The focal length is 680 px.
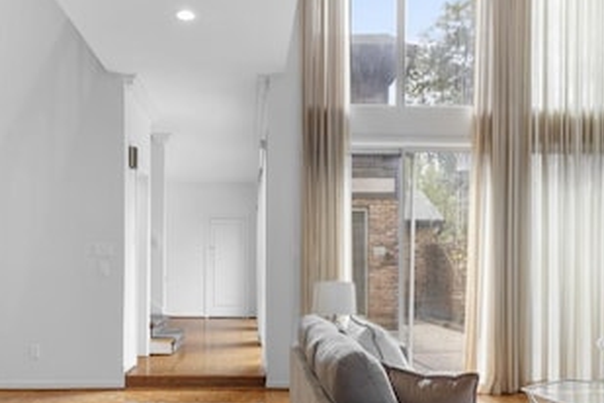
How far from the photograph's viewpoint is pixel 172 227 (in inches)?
522

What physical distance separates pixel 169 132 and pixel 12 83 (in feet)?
9.70

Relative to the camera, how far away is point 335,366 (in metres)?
2.72

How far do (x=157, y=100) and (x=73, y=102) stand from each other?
1.30 m

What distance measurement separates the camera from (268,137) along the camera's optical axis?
658 cm

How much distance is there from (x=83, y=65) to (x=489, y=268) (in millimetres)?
4323

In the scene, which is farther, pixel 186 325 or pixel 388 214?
pixel 186 325

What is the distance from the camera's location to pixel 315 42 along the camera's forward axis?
6695 mm

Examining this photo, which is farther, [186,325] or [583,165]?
[186,325]

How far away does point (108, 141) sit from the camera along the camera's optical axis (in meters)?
6.43

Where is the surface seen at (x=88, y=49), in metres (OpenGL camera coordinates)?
(-2.05, 1.44, -6.52)

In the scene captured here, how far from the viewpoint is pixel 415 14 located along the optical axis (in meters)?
7.11

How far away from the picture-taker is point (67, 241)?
248 inches

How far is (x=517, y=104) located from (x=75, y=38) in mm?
4260

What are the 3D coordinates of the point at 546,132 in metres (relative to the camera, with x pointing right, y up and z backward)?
(2.30, 0.64, -6.81)

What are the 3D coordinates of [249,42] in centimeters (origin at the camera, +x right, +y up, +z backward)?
(-45, 129, -571)

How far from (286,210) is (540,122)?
2569 mm

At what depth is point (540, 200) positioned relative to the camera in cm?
675

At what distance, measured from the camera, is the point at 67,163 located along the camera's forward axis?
6381 mm

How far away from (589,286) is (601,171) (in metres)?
1.11
